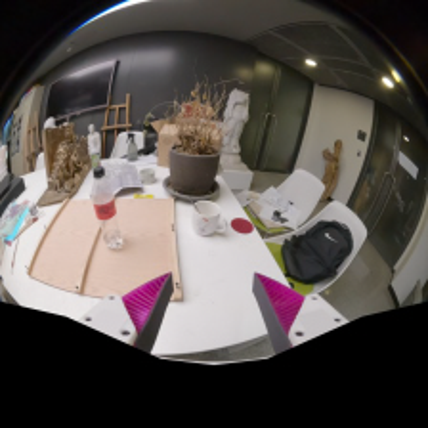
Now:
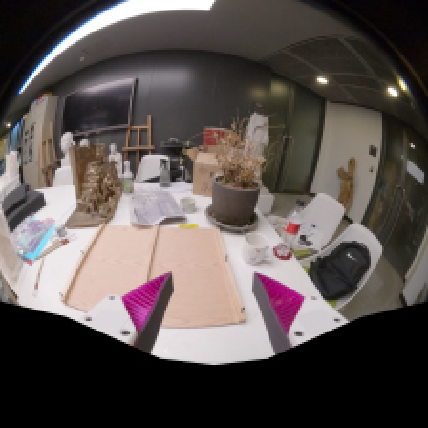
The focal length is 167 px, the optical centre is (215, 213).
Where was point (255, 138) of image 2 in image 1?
[234, 114]
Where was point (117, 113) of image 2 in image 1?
[98, 95]
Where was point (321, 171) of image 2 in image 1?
[306, 151]
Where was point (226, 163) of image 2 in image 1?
[182, 129]
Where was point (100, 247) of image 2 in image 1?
[60, 221]
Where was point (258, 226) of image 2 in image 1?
[220, 196]
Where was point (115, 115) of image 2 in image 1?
[96, 97]
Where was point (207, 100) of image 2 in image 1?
[187, 77]
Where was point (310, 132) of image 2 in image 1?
[295, 112]
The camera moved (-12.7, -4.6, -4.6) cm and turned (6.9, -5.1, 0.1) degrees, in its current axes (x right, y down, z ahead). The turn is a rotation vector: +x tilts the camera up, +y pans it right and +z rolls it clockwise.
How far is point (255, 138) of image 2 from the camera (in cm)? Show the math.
Same point in image 1: (234, 114)
Lens distortion: too large to triangulate
Estimated depth ≈ 220.3 cm
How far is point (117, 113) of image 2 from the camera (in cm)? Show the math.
Same point in image 1: (98, 95)
Lens distortion: too large to triangulate
Estimated depth ≈ 186.2 cm
